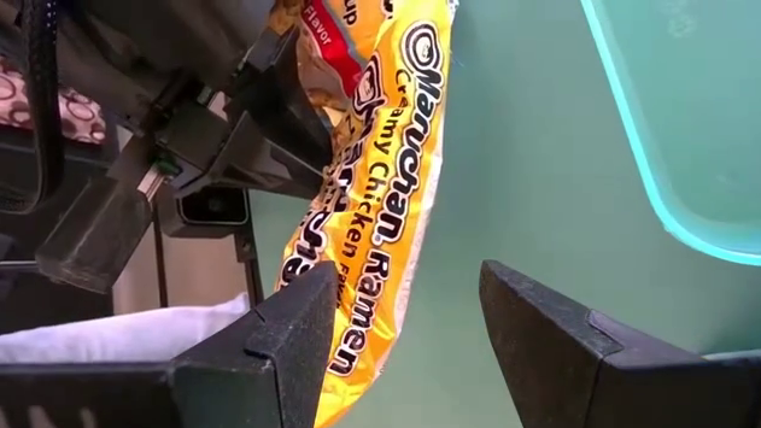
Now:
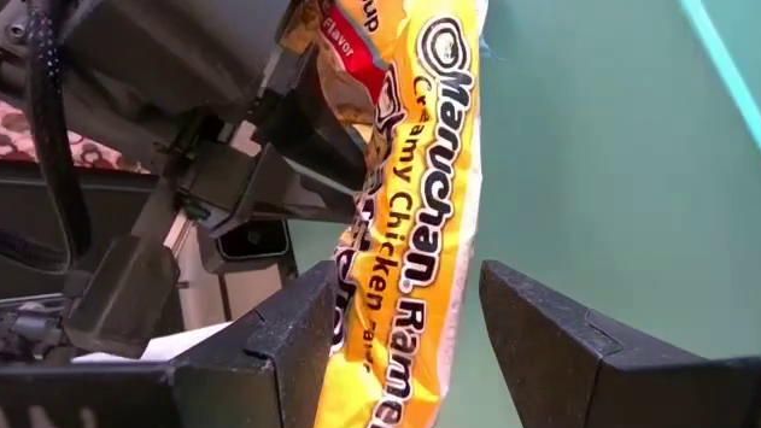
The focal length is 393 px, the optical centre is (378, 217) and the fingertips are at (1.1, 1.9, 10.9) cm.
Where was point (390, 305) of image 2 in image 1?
[362, 254]
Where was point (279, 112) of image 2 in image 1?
[254, 87]
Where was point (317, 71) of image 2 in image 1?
[296, 54]
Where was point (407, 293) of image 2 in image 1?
[377, 245]
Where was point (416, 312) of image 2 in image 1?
[383, 262]
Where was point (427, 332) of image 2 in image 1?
[389, 280]
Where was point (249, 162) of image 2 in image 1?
[224, 126]
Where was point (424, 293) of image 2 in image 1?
[390, 248]
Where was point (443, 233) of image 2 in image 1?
[409, 200]
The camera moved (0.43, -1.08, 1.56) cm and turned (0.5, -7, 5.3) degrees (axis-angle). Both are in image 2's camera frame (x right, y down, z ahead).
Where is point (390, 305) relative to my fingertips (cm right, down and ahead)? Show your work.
Same point in image 1: (362, 254)
Lens distortion: small
Corrected for the turn = (362, 254) rotated by (-0.5, 7, -5.3) degrees = (414, 257)
Disparity in y = 257 − 305 = -48 px
Pixels from centre = 257 − 217 = 40 px
Depth = (focal length × move down − pixels from centre × move ahead) ÷ disparity = (393 × (-1.08) − 40 × 1.56) ÷ (-48) = (-424.44 − 62.4) ÷ (-48) = -486.84 ÷ (-48) = 10.1 cm
Right of the camera = (x − centre x) × depth ÷ focal length = (390 − 378) × 10.1 ÷ 393 = 0.3 cm
Down from the camera = (y − centre y) × depth ÷ focal length = (305 − 217) × 10.1 ÷ 393 = 2.3 cm
Offset = (right, down, depth) − fingertips = (0.3, 2.3, 10.1) − (1.1, 1.9, 10.9) = (-0.8, 0.4, -0.8) cm
Between the fingers? yes
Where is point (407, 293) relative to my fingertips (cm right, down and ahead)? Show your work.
Same point in image 1: (377, 245)
Lens distortion: small
Corrected for the turn = (377, 245) rotated by (-0.5, 7, -5.3) degrees = (428, 246)
Disparity in y = 246 − 293 = -47 px
Pixels from centre = 246 − 217 = 29 px
Depth = (focal length × move down − pixels from centre × move ahead) ÷ disparity = (393 × (-1.08) − 29 × 1.56) ÷ (-47) = (-424.44 − 45.24) ÷ (-47) = -469.68 ÷ (-47) = 10.0 cm
Right of the camera = (x − centre x) × depth ÷ focal length = (407 − 378) × 10.0 ÷ 393 = 0.7 cm
Down from the camera = (y − centre y) × depth ÷ focal length = (293 − 217) × 10.0 ÷ 393 = 1.9 cm
Offset = (right, down, depth) − fingertips = (0.7, 1.9, 10.0) − (1.1, 1.9, 10.9) = (-0.4, 0.0, -0.9) cm
Between the fingers? yes
